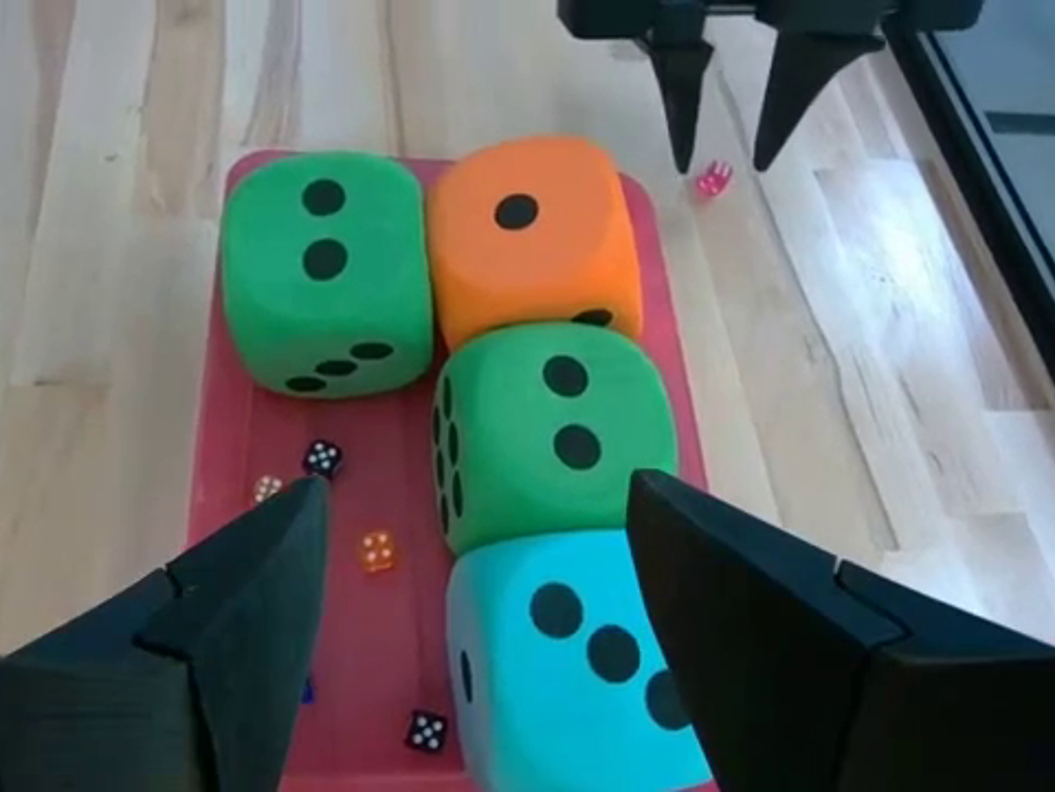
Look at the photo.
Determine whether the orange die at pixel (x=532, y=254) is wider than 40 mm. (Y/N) Y
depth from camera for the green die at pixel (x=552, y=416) Roughly 252 mm
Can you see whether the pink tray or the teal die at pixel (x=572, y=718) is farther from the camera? The pink tray
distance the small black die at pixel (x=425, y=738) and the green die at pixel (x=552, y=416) Roughly 134 mm
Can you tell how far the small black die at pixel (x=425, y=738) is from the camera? Roughly 275 mm
